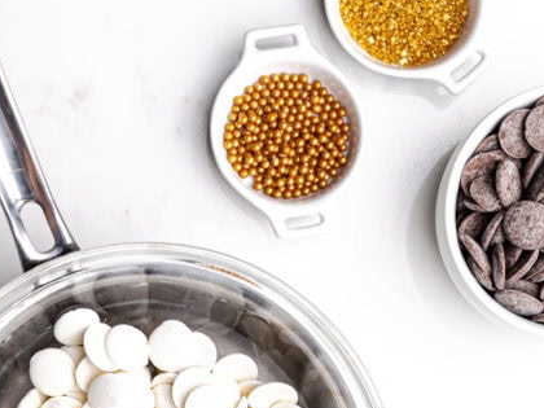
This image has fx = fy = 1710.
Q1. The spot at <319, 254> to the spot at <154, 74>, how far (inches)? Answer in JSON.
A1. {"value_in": 4.4}

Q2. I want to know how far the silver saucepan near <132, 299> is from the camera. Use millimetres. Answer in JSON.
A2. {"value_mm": 707}

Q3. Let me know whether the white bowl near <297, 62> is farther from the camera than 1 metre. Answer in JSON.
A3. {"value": false}

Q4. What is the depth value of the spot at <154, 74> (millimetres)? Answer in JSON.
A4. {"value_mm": 782}

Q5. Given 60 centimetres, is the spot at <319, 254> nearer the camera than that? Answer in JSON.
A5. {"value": false}

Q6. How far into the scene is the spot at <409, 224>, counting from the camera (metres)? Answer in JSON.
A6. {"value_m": 0.781}

